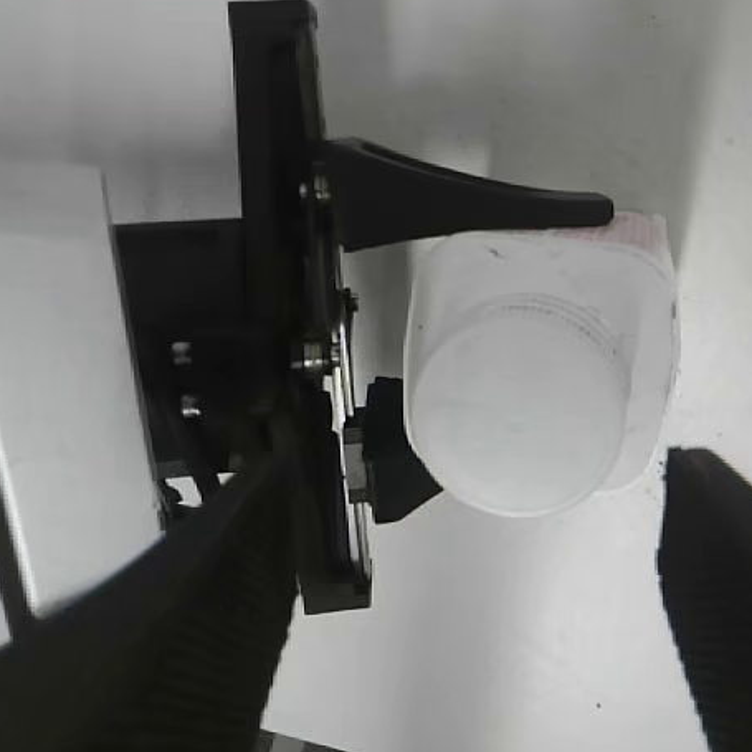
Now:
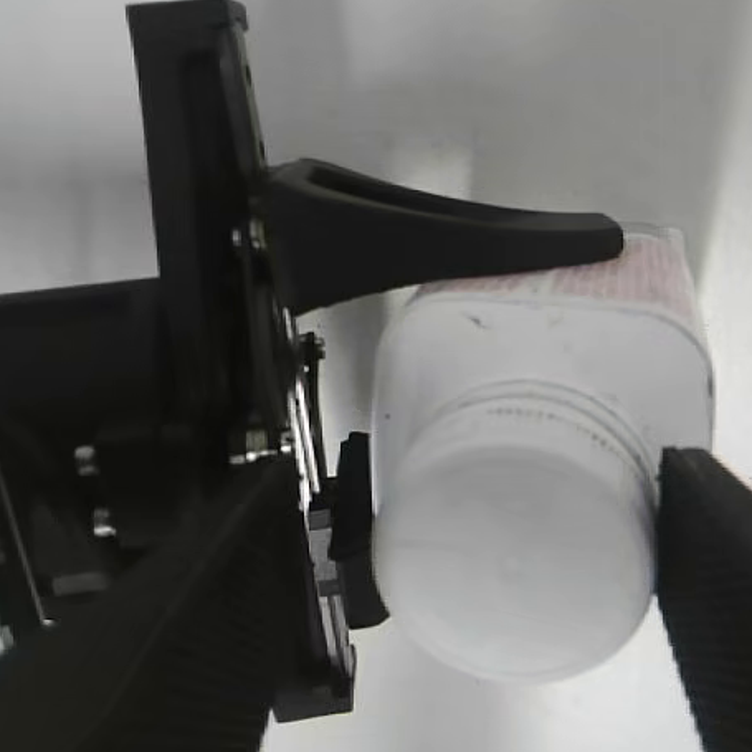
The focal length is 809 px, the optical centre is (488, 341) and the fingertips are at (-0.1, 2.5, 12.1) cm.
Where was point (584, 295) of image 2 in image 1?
[578, 238]
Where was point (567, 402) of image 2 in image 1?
[562, 307]
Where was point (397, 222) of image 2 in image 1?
[435, 180]
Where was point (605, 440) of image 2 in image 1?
[590, 333]
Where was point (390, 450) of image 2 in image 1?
[422, 350]
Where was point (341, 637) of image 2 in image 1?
[363, 545]
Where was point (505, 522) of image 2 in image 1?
[513, 383]
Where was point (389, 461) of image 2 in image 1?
[421, 358]
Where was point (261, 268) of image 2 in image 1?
[321, 219]
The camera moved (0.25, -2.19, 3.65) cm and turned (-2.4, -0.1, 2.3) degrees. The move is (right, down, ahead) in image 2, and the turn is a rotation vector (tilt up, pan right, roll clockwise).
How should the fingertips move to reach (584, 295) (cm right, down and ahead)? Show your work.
Same point in image 1: (578, 238)
Lens distortion: small
With the camera's turn undone = (578, 238) rotated by (2.4, 0.1, -2.3) degrees = (575, 200)
Parallax in y = 200 - 295 = -95 px
Pixels from centre = 200 - 341 = -141 px
Depth = (focal length · move down - pixels from centre · move ahead) / parallax = (809 · (-2.19) - (-141) · 3.65) / (-95) = (-1771.71 - (-514.65)) / (-95) = -1257.06 / (-95) = 13.2 cm
Right of the camera = (x - centre x) · depth / focal length = (584 - 488) · 13.2 / 809 = 1.6 cm
Down from the camera = (y - centre y) · depth / focal length = (295 - 341) · 13.2 / 809 = -0.8 cm
From the fingertips = (right, down, depth) - fingertips = (1.6, -0.8, 13.2) - (-0.1, 2.5, 12.1) = (1.7, -3.3, 1.1) cm
Between the fingers? no
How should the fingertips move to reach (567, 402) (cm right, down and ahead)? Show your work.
Same point in image 1: (562, 307)
Lens distortion: small
With the camera's turn undone = (562, 307) rotated by (2.4, 0.1, -2.3) degrees = (562, 270)
Parallax in y = 270 - 402 = -132 px
Pixels from centre = 270 - 341 = -71 px
Depth = (focal length · move down - pixels from centre · move ahead) / parallax = (809 · (-2.19) - (-71) · 3.65) / (-132) = (-1771.71 - (-259.15)) / (-132) = -1512.56 / (-132) = 11.5 cm
Right of the camera = (x - centre x) · depth / focal length = (567 - 488) · 11.5 / 809 = 1.1 cm
Down from the camera = (y - centre y) · depth / focal length = (402 - 341) · 11.5 / 809 = 0.9 cm
From the fingertips = (right, down, depth) - fingertips = (1.1, 0.9, 11.5) - (-0.1, 2.5, 12.1) = (1.2, -1.6, -0.6) cm
Between the fingers? no
